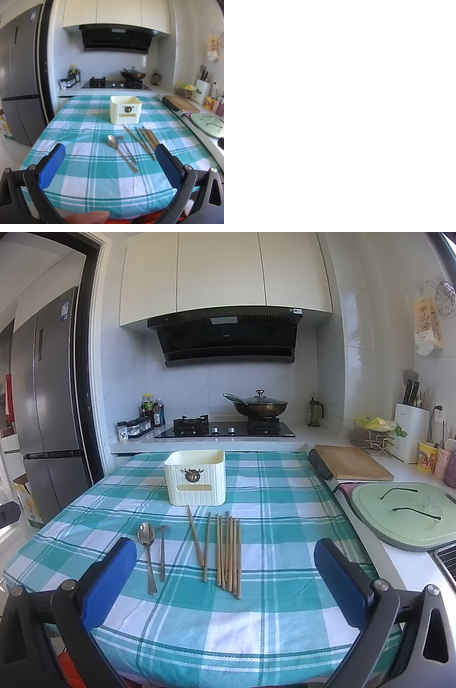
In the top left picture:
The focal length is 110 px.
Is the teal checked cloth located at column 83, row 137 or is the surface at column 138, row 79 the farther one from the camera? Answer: The surface at column 138, row 79.
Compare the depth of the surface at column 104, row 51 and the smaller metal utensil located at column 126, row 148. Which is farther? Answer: The surface at column 104, row 51.
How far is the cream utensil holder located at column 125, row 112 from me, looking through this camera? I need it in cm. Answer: 55.0 cm.
